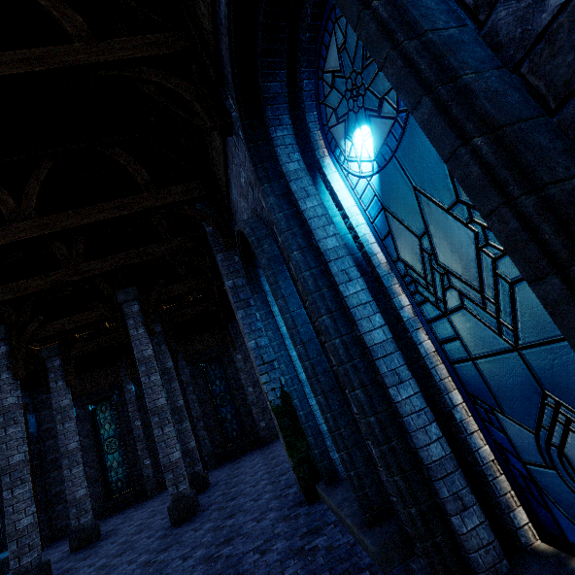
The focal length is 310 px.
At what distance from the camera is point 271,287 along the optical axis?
3857 millimetres

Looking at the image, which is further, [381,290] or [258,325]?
[258,325]

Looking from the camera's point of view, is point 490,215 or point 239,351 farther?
point 239,351

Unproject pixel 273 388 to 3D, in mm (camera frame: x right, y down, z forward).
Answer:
(-303, 2165, 6685)

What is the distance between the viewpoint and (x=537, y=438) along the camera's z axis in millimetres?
1724

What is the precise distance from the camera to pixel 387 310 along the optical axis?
8.26ft

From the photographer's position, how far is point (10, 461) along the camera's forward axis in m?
8.52

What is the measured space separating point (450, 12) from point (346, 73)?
1.41 m

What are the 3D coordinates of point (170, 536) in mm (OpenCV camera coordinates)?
(-2911, 6196, 7676)

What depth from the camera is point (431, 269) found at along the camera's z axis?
207 cm

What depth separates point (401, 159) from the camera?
6.61 ft

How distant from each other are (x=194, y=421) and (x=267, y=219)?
1553 centimetres

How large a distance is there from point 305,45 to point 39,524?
1918cm

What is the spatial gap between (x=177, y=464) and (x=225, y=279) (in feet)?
19.3

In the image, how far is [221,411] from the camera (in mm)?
17294

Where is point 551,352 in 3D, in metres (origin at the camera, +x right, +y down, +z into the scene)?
(1.26, 0.31, 1.50)

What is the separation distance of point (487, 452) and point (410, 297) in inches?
44.7

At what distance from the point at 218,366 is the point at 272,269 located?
15515mm

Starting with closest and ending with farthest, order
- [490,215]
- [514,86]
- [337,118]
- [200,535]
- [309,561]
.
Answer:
1. [490,215]
2. [514,86]
3. [337,118]
4. [309,561]
5. [200,535]

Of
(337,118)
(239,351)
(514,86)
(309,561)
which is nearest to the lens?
(514,86)

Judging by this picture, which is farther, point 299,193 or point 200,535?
point 200,535

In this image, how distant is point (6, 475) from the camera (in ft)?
27.5

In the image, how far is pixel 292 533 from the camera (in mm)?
5126
